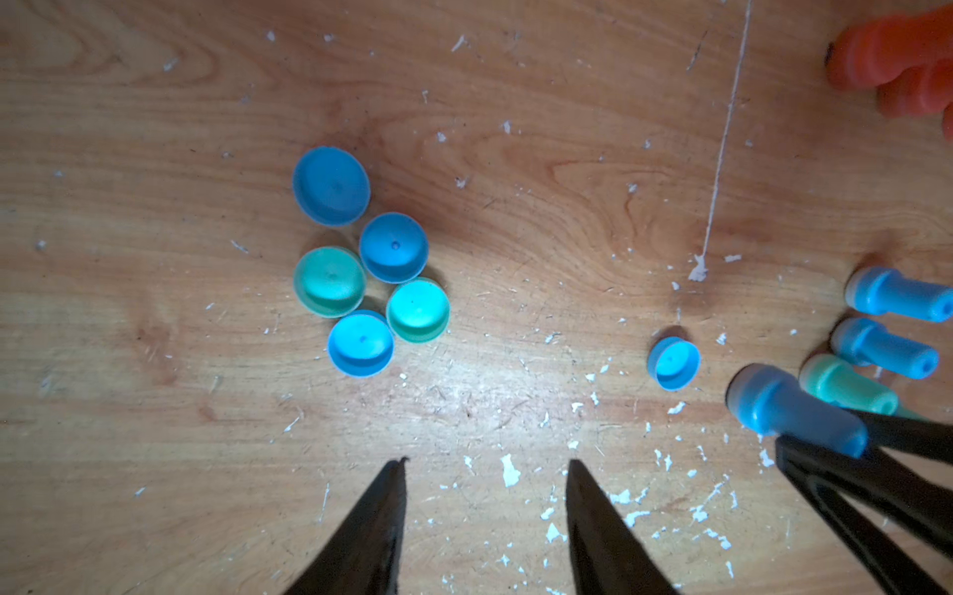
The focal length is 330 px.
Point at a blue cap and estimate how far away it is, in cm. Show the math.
Position in the image: (329, 182)
Edge pixels: (293, 186), (370, 186)
Apparent span = 370 - 293 = 77 px
True span ~ 2.7 cm
Distance from the camera = focal length * true span / apparent span = 330 * 2.7 / 77 = 11.6 cm
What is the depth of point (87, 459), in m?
0.14
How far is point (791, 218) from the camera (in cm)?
17.7
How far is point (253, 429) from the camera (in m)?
0.15
